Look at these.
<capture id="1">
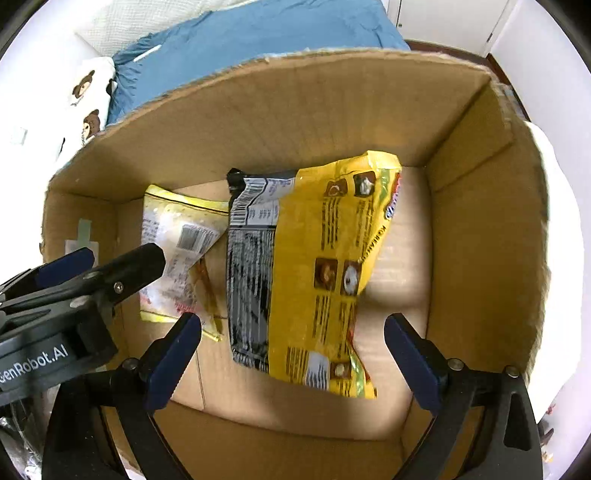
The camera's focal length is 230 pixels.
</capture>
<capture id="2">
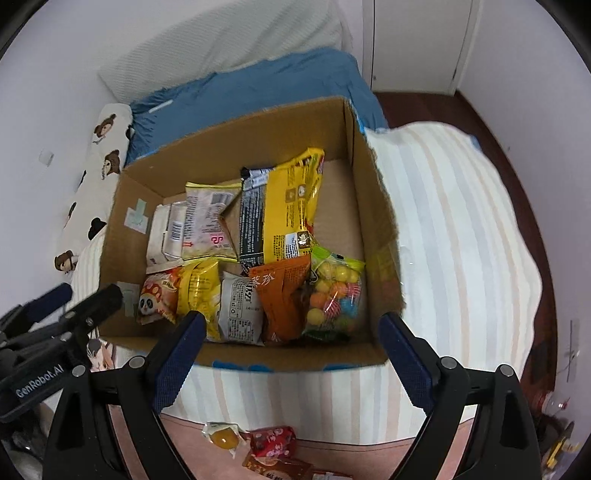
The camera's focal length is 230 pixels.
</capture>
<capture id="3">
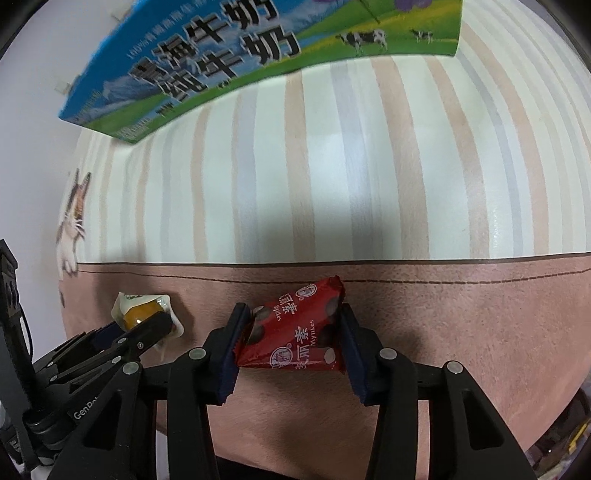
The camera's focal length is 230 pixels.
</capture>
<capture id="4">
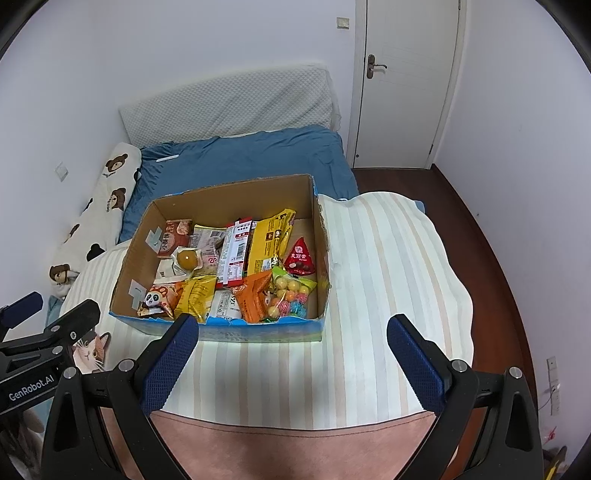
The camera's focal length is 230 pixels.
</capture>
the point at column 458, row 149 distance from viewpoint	149.5 cm.
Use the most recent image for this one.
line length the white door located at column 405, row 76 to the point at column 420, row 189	96.9 cm.
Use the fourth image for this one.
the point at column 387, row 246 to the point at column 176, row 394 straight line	45.2 cm.
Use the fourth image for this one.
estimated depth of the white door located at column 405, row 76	125.1 cm.
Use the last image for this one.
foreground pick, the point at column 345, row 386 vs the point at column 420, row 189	The point at column 345, row 386.
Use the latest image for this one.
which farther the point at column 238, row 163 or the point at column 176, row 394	The point at column 238, row 163.
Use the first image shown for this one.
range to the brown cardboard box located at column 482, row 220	9.5 cm.
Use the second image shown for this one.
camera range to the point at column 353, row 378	22.5 cm.
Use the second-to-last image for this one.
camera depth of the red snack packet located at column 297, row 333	10.2 cm.
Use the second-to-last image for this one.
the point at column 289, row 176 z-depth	16.4 cm.
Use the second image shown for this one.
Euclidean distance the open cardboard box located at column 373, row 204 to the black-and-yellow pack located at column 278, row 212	10.4 cm.
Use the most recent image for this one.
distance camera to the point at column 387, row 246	40.2 cm.
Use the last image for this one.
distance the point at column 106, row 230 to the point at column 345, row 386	120.2 cm.
